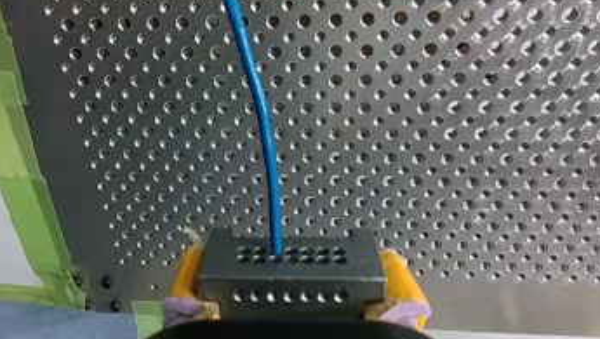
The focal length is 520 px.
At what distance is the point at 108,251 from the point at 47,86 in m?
0.157

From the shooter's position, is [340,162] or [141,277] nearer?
[340,162]

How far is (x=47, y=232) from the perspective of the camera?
0.456 m

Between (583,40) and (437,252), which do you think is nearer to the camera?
(583,40)

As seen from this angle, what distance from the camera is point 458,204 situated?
15.86 inches

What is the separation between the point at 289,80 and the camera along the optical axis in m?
0.362

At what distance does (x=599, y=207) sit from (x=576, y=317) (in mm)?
116

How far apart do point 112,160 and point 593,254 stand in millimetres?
385

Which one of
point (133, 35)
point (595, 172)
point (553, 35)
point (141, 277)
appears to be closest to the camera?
point (553, 35)

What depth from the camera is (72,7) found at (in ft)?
1.143

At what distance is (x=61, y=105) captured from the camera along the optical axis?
38.8cm

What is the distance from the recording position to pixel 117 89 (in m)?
0.377

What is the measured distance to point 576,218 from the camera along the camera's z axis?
0.400 m

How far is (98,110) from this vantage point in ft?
1.271

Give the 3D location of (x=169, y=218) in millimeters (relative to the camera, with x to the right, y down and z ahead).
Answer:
(-111, 41, 439)

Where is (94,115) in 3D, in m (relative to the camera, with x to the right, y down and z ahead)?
(-0.154, -0.040, 0.390)

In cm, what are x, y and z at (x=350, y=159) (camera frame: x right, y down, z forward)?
(3.7, -0.8, 39.0)

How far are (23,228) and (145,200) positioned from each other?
123 mm

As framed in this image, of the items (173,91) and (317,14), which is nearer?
(317,14)

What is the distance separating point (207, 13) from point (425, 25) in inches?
5.47

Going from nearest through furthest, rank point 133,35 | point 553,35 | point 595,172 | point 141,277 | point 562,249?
point 553,35, point 133,35, point 595,172, point 562,249, point 141,277

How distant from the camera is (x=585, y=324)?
455 millimetres

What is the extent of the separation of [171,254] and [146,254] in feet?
0.073
